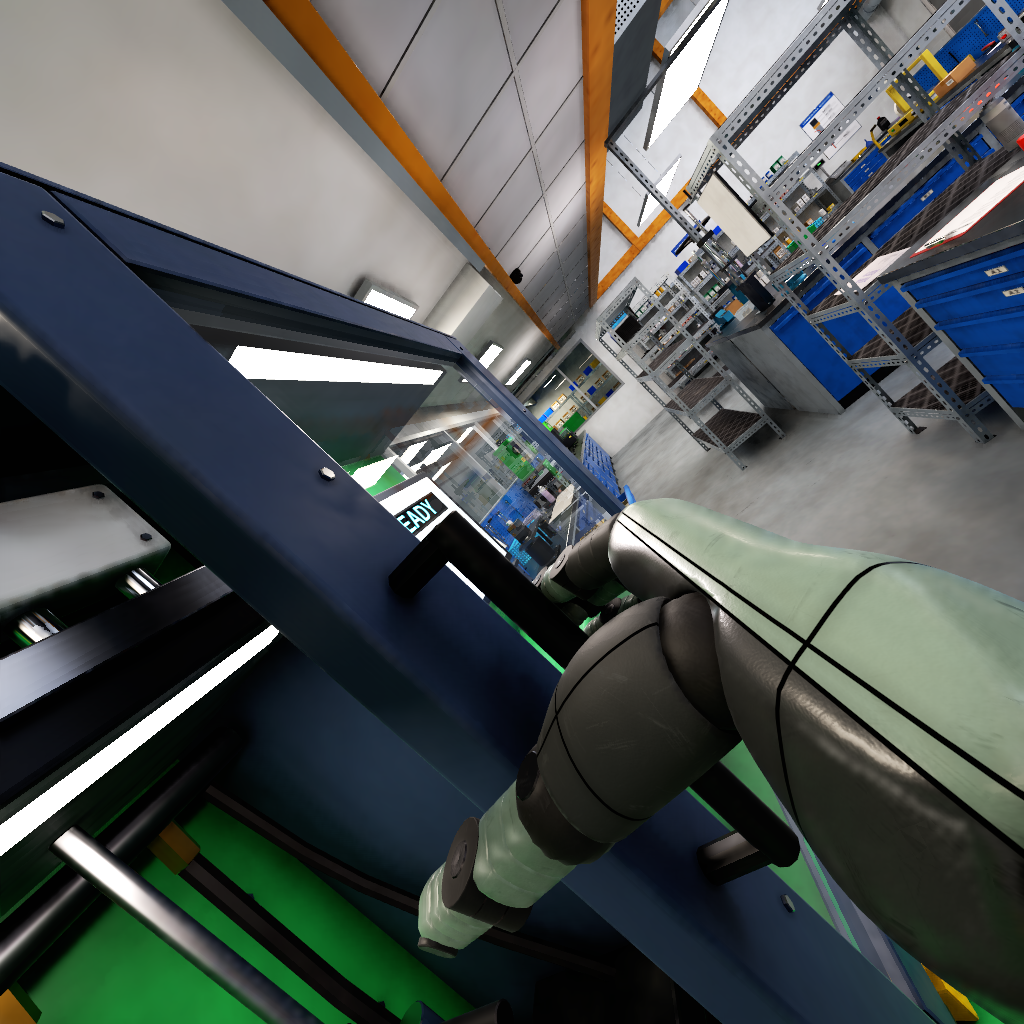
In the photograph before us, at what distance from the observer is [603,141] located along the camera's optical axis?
293.3 cm

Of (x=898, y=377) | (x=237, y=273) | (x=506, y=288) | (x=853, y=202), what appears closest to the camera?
(x=237, y=273)

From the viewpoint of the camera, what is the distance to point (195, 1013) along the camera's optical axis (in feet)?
1.25

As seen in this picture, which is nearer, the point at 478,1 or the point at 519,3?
the point at 478,1

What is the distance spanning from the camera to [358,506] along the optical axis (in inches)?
9.85

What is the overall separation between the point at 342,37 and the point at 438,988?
7.023ft

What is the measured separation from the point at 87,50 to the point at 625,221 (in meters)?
9.05

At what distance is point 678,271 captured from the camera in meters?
7.66

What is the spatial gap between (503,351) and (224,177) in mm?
4628

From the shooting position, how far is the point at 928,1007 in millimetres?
318

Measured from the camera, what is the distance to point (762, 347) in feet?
10.07

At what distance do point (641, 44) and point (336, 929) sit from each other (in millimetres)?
3901

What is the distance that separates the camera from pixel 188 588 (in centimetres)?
24.1

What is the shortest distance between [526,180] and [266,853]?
10.975 ft

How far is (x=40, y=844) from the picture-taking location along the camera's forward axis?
0.25 metres

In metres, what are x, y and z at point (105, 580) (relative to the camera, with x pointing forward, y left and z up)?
(0.308, 0.310, -0.052)

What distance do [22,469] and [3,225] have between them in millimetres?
237

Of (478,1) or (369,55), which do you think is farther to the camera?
(478,1)

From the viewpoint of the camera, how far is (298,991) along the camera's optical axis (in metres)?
0.43

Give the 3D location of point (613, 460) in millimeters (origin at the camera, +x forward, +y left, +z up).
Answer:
(8779, -2205, 1119)

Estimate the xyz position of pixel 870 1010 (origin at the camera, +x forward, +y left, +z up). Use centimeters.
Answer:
(26.0, -23.1, -32.1)

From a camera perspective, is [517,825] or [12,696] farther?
[12,696]

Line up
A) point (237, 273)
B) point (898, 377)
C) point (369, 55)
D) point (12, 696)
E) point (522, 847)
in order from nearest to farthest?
1. point (522, 847)
2. point (12, 696)
3. point (237, 273)
4. point (369, 55)
5. point (898, 377)
